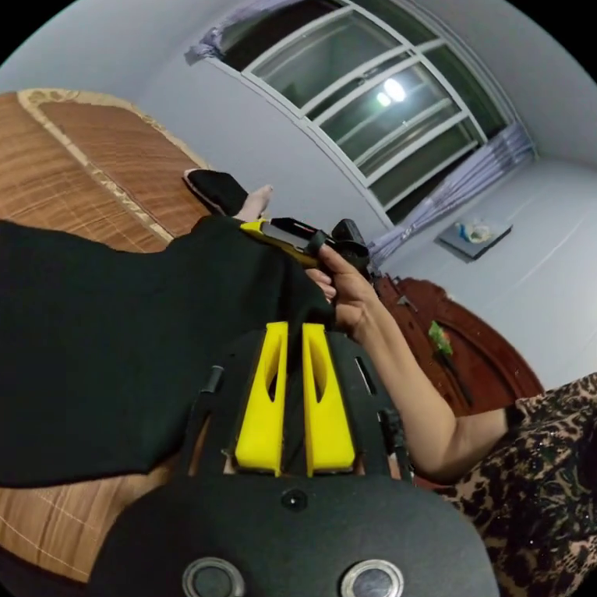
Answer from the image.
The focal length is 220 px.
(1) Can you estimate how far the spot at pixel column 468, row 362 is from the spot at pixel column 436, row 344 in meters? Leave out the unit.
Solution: 0.21
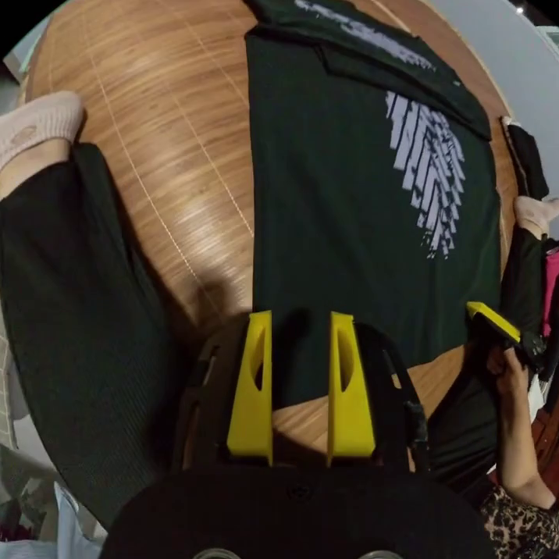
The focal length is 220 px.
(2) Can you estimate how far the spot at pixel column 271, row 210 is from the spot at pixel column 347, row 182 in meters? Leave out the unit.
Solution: 0.13
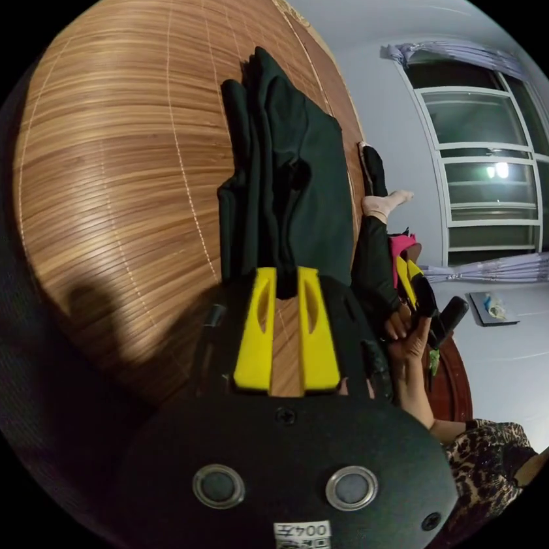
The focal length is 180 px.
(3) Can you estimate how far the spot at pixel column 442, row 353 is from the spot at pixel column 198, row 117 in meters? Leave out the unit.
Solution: 1.92
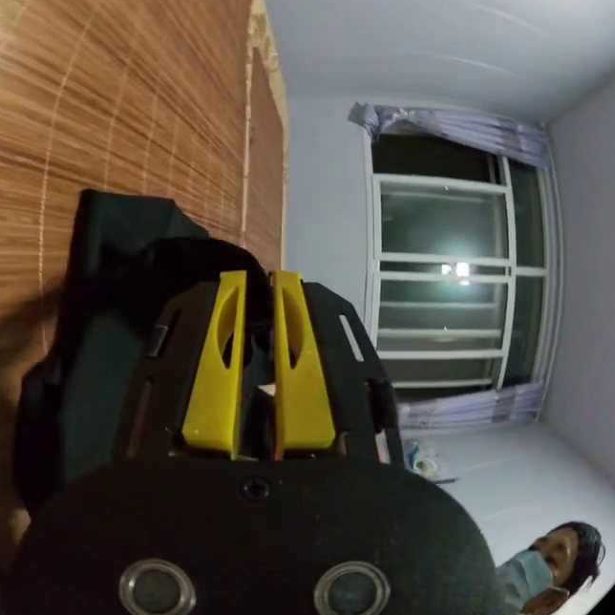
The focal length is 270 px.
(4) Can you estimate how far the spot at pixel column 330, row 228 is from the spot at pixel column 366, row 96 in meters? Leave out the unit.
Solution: 1.58
